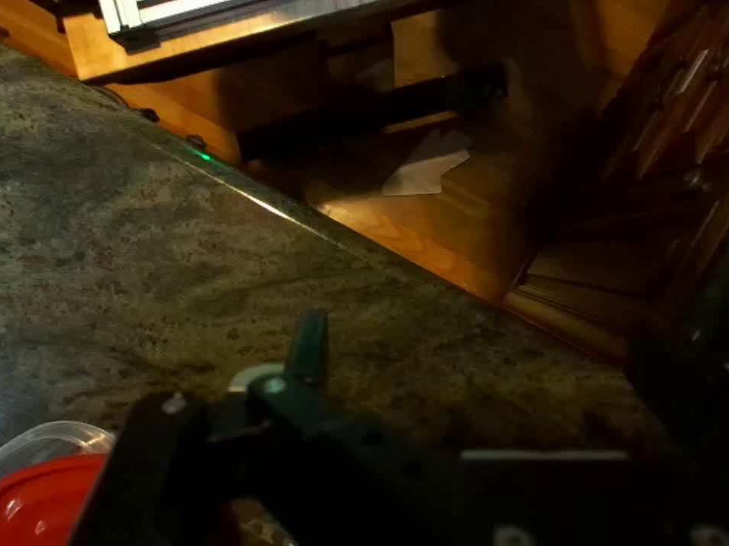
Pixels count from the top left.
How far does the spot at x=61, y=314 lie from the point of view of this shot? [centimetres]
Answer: That's 50.5 centimetres.
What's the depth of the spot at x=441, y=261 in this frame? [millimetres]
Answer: Somewhere near 1312 millimetres.
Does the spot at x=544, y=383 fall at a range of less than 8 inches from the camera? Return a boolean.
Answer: false
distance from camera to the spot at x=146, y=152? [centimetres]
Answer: The depth is 49.7 centimetres.
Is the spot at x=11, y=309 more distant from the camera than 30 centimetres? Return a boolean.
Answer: true
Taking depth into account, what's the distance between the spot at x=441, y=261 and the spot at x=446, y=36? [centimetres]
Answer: It comes to 51.1 centimetres.
